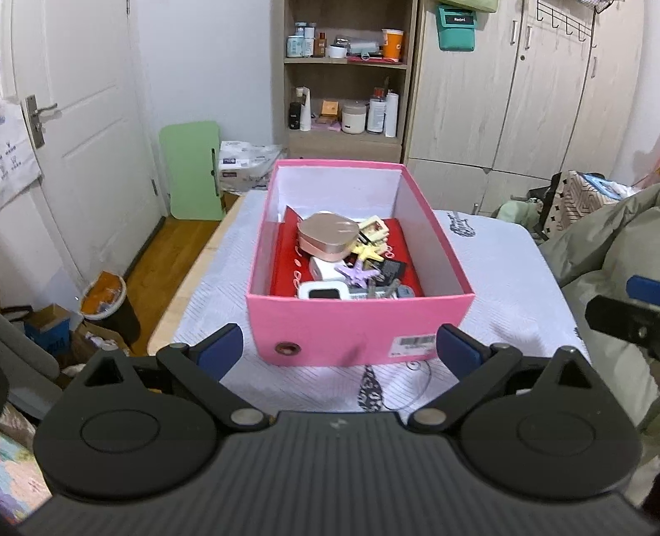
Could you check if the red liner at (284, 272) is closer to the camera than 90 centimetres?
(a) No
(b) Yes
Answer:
b
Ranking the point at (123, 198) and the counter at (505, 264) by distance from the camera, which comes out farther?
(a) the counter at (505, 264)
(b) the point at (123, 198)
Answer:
b
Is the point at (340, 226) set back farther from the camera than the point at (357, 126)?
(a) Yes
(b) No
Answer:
b
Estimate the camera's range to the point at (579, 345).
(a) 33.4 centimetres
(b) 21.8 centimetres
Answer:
a
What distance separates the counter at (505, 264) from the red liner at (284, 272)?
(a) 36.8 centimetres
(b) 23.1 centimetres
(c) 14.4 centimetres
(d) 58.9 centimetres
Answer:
a
